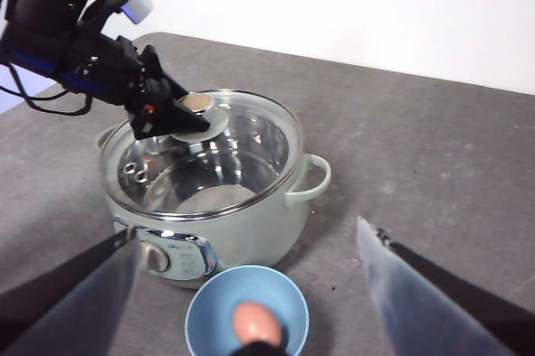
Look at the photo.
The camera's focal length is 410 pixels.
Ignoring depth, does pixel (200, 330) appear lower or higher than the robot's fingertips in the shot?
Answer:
In the shot, pixel (200, 330) appears lower than the robot's fingertips.
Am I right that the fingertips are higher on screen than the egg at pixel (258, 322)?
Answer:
Yes.
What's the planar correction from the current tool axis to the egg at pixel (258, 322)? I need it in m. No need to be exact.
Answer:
You'd move 0.01m right and 0.23m down.
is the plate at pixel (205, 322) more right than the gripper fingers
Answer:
no
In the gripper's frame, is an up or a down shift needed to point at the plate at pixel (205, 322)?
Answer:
Move the gripper down.
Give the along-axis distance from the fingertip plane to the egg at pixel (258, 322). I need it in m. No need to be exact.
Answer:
About 0.20m, forward only.
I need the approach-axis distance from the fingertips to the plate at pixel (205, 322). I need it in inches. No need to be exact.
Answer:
About 8in, forward only.
